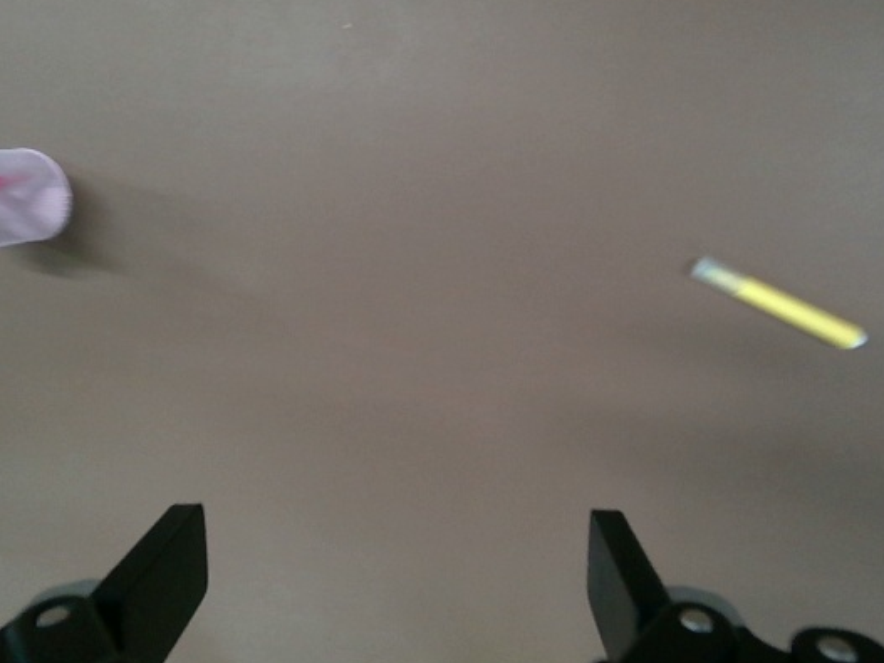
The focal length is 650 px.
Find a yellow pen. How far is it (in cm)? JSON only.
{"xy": [750, 291], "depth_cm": 48.4}
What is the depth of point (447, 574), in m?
0.58
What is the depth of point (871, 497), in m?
0.51
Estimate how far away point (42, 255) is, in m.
0.59
